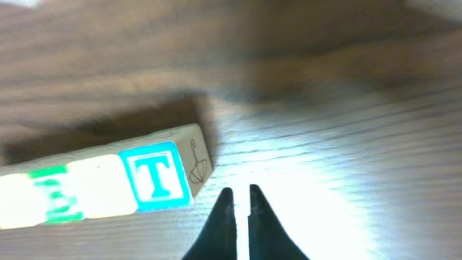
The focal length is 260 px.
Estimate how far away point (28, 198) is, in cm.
14.0
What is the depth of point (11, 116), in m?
0.17
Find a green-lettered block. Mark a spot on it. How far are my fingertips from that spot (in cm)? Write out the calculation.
Where the fingertips would meet: pixel (232, 209), depth: about 9.5 cm
Green-lettered block: pixel (53, 182), depth: about 13.3 cm
Forward = object depth - fingertip depth = 13.3 - 9.5 = 3.8 cm
Right of the fingertips: about -9.2 cm
Down from the fingertips: about 0.1 cm
Straight-line distance = sqrt(forward^2 + right^2 + down^2) = sqrt(3.8^2 + (-9.2)^2 + 0.1^2) = 10.0 cm
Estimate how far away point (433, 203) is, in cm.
12.0
